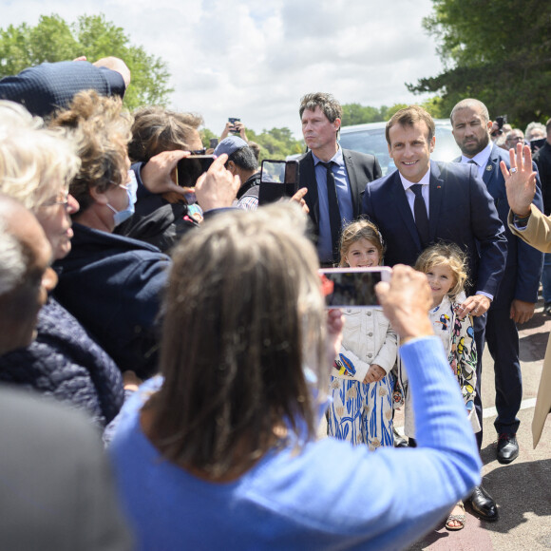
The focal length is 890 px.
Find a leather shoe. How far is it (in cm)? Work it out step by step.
Location: (484, 504)
Edges: (474, 488), (493, 521)
Span in pixels = sqrt((493 - 474)^2 + (521 - 488)^2) = 38 px
Real span: about 14.4 cm
Depth = focal length * real span / span in pixels = 890 * 14.4 / 38 = 337.3 cm
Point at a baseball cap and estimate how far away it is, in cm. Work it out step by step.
Location: (230, 145)
Edges: (215, 150), (244, 141)
Span in pixels = sqrt((244 - 215)^2 + (150 - 141)^2) = 30 px
Real span: about 14.2 cm
Depth = focal length * real span / span in pixels = 890 * 14.2 / 30 = 421.3 cm
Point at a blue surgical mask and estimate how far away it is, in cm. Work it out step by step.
Location: (131, 200)
Edges: (117, 225), (133, 171)
Span in pixels = sqrt((133 - 117)^2 + (225 - 171)^2) = 56 px
Real span: about 15.3 cm
Depth = focal length * real span / span in pixels = 890 * 15.3 / 56 = 243.2 cm
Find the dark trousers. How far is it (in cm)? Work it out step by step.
Location: (503, 357)
Edges: (503, 431), (508, 266)
Span in pixels = sqrt((508 - 503)^2 + (431 - 266)^2) = 165 px
Real span: about 72.4 cm
Depth = focal length * real span / span in pixels = 890 * 72.4 / 165 = 390.5 cm
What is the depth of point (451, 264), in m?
3.37
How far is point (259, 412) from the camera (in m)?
1.78
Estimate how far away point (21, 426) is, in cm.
153.2
